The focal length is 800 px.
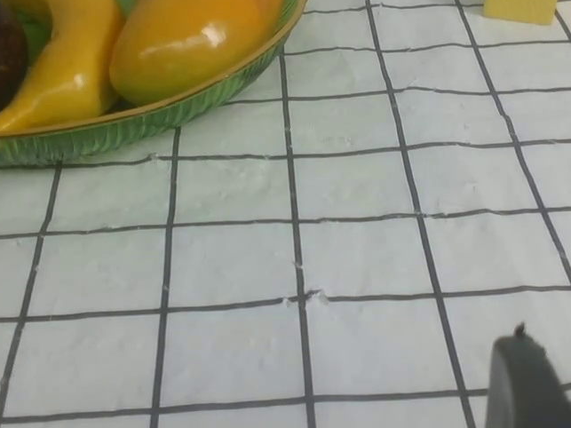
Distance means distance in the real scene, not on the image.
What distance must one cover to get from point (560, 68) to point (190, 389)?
0.233 meters

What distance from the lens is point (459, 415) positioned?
24.6 centimetres

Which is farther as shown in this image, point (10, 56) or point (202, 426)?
point (10, 56)

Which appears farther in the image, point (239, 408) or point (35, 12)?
point (35, 12)

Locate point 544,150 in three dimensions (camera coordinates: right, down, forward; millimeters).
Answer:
(107, -26, 333)

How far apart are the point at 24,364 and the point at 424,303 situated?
135 mm

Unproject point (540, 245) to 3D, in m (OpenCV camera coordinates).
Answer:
(0.093, 0.012, 0.295)

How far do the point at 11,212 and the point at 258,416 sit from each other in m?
0.137

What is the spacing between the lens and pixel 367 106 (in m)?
0.359

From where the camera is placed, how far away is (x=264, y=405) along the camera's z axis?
25.1 centimetres

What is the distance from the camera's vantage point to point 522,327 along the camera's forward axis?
26.6cm

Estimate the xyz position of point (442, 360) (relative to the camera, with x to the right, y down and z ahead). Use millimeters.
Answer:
(51, 47, 260)

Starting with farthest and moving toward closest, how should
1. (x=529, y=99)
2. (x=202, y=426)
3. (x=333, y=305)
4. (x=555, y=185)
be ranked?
1. (x=529, y=99)
2. (x=555, y=185)
3. (x=333, y=305)
4. (x=202, y=426)

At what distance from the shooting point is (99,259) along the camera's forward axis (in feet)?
0.976

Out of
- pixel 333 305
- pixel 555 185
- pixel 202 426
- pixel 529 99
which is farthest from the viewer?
pixel 529 99

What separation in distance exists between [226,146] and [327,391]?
0.422ft

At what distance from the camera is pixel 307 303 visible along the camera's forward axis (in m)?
0.279

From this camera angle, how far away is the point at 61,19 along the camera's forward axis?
0.351 m

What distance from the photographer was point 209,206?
31.6cm

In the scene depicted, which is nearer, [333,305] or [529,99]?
[333,305]

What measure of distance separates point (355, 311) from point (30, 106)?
0.154m

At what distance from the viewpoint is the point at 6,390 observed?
25.8cm

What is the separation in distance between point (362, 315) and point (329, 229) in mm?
43
